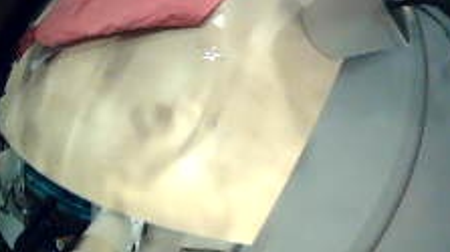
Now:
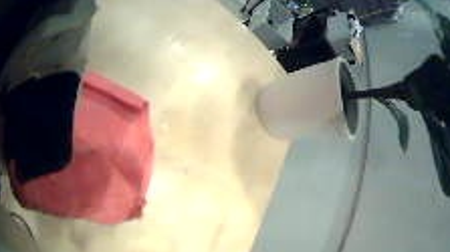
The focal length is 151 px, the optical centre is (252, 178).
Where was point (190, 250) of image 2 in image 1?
[217, 153]
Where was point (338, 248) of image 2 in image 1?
[388, 214]
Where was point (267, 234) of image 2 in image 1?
[310, 192]
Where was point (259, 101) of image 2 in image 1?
[302, 17]
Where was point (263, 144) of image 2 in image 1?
[310, 56]
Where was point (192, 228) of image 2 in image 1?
[223, 124]
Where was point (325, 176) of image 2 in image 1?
[382, 131]
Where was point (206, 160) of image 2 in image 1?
[246, 53]
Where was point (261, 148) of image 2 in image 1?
[308, 59]
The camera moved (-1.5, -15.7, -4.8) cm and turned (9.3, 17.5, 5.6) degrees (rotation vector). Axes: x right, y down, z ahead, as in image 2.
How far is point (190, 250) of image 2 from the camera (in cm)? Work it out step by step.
Match in image 1: (217, 153)
Lens distortion: too large to triangulate
Depth by eye ≈ 30.7 cm
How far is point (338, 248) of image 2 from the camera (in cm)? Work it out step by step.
Match in image 1: (388, 214)
Lens distortion: too large to triangulate
Depth by eye ≈ 63.5 cm
